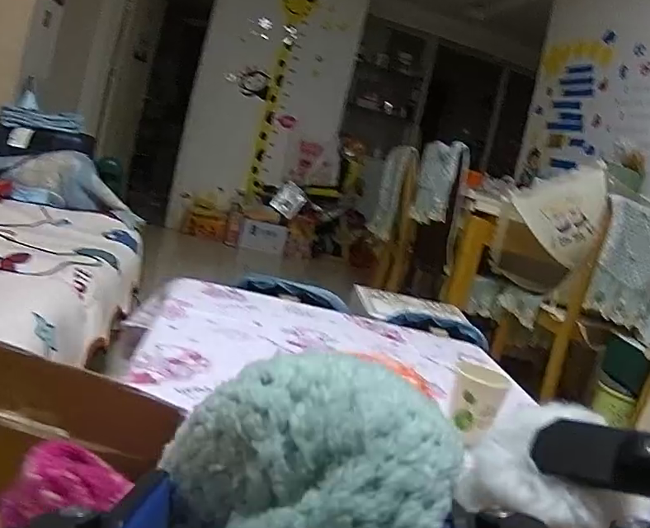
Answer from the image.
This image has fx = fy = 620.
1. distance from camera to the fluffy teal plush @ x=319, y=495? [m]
approximately 0.11 m
